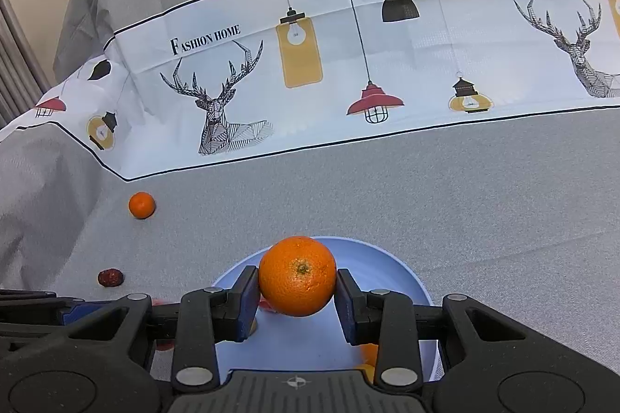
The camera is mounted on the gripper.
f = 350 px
The true width of the large orange near (x=299, y=267) is 3.0 centimetres.
Looking at the light blue plate near (x=283, y=343) and the large orange near (x=299, y=267), the one further back is the light blue plate.
The picture puts the deer drawing near (x=221, y=135) at a depth of 53.1 centimetres.
As the crow flies, the deer drawing near (x=221, y=135) to the large orange near (x=299, y=267) is 43.7 centimetres.
